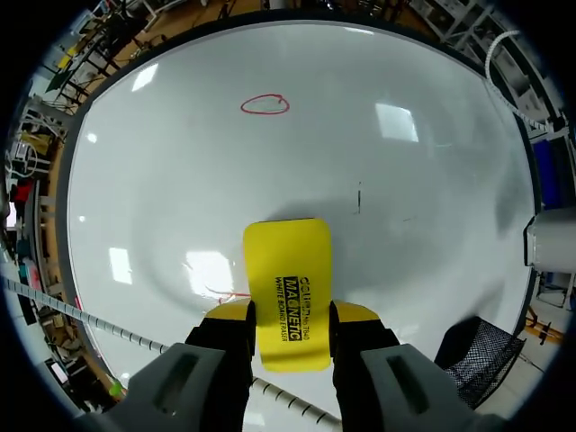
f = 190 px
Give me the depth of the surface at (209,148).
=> 14.0 cm
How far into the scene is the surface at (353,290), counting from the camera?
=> 13.6 cm
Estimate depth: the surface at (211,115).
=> 14.0 cm
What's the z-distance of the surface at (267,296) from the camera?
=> 9.5 cm
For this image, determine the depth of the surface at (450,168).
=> 13.4 cm
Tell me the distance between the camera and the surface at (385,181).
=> 13.6 cm
